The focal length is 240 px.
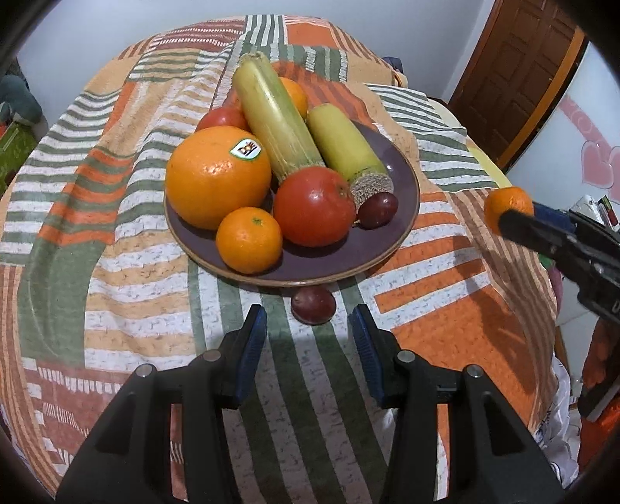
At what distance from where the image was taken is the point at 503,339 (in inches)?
4.76

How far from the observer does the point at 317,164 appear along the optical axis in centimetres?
14.5

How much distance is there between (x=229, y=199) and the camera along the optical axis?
0.115 meters

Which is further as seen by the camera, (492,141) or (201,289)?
(492,141)

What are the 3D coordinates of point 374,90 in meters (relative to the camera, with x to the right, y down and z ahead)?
(0.092, -0.231, 0.280)

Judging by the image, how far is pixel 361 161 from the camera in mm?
146

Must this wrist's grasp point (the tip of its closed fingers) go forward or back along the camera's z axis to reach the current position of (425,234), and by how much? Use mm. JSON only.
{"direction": "forward", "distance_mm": 34}

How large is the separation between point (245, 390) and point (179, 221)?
4.44 inches

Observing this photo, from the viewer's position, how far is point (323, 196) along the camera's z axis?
0.116 meters

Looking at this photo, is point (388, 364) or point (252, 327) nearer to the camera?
point (388, 364)

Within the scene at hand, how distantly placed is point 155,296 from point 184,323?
2.7 cm

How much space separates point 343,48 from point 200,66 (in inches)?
12.23

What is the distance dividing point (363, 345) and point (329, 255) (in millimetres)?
58

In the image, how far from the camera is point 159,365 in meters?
0.100

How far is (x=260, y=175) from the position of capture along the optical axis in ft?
0.406

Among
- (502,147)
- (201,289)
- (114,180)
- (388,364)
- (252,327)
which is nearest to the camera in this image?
(388,364)

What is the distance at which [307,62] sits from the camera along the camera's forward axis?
0.301m

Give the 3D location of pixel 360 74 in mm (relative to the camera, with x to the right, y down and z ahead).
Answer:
(94, -334, 357)

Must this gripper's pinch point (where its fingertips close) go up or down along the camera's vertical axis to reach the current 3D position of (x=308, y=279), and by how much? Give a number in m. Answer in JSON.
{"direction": "up", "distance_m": 0.020}

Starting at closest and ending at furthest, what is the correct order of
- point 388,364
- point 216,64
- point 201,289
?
point 388,364 < point 201,289 < point 216,64

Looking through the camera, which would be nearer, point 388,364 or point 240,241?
point 388,364

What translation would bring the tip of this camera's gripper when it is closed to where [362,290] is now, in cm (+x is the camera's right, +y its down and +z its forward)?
(3.2, -1.0, 1.1)

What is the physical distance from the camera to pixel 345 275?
0.396 feet

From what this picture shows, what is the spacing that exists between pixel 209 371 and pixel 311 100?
0.923 ft

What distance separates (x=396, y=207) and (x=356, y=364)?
0.097m

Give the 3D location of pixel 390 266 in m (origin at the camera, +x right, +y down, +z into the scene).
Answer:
(0.051, 0.010, 0.148)

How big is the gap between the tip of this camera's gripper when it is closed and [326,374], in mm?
37
